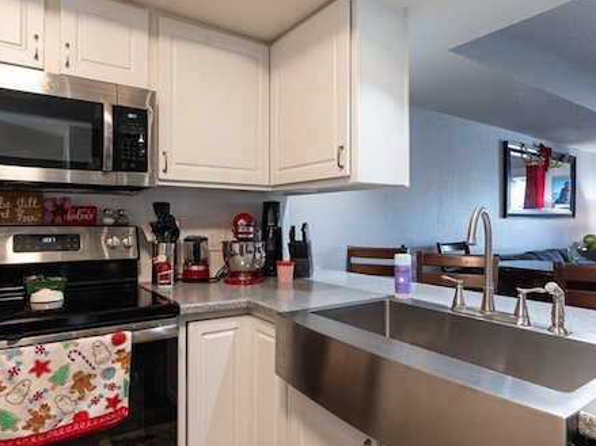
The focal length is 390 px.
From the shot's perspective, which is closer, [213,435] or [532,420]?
[532,420]

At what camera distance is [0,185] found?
4.86ft

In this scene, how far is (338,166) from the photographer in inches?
63.2

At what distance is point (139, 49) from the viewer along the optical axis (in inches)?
65.0

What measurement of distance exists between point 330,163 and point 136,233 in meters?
0.95

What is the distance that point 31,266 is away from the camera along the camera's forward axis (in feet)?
5.03

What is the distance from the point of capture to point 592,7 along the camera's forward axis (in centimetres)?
251

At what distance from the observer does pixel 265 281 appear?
2011 millimetres

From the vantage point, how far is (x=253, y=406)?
5.07 feet

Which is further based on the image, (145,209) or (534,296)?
(534,296)

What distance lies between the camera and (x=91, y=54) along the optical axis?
153 centimetres

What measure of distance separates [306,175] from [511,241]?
4082mm

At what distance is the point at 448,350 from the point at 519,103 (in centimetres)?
274

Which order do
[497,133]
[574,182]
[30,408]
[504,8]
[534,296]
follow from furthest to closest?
[574,182]
[497,133]
[534,296]
[504,8]
[30,408]

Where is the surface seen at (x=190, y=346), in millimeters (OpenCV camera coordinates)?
(-408, 466, 1443)

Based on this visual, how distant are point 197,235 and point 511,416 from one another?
170cm

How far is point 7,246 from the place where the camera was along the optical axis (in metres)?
1.48

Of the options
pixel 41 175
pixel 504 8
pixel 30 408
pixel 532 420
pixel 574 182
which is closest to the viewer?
pixel 532 420

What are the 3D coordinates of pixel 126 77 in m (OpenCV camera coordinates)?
(-0.74, -0.63, 1.62)

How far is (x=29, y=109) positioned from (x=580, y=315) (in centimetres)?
208

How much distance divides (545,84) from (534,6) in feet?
5.28

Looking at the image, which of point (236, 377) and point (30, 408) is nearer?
point (30, 408)

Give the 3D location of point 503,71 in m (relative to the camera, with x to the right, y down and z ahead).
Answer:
(1.34, -1.00, 2.63)
